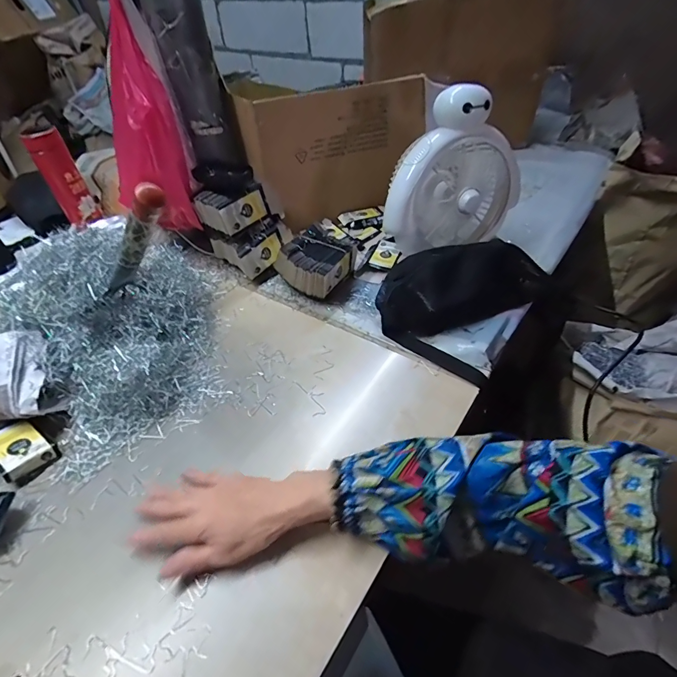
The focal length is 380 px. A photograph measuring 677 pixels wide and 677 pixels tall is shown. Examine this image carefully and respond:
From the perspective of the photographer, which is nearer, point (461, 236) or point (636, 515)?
point (636, 515)

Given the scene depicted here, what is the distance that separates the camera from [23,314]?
1.667 feet

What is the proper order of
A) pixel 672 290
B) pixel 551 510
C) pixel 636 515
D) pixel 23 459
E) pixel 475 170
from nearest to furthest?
pixel 636 515, pixel 551 510, pixel 23 459, pixel 475 170, pixel 672 290

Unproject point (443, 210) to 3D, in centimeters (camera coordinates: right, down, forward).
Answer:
(19.3, -23.4, 70.4)

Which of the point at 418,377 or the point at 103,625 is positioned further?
the point at 418,377

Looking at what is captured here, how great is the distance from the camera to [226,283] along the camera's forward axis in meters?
0.715

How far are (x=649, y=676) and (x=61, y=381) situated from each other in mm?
754

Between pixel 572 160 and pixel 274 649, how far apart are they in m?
1.232

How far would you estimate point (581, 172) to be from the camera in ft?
3.090

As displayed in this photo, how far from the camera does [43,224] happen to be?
86.1 cm

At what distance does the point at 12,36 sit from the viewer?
1937 millimetres

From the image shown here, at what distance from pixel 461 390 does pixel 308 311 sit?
279mm

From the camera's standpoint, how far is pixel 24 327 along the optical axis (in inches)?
19.77

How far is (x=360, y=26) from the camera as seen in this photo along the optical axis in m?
1.624

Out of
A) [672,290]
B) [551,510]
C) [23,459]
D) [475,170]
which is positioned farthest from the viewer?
[672,290]

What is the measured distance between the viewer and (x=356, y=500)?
1.139 feet

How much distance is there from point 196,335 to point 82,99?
7.537 feet

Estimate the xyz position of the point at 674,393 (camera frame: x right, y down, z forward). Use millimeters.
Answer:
(628, 103, 718)

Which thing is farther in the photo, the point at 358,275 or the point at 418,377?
the point at 358,275

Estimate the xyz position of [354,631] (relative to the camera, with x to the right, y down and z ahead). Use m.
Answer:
(0.014, 0.263, 0.344)

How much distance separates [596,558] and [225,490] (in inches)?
12.72

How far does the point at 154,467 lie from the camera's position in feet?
1.481

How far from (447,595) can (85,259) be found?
26.92 inches
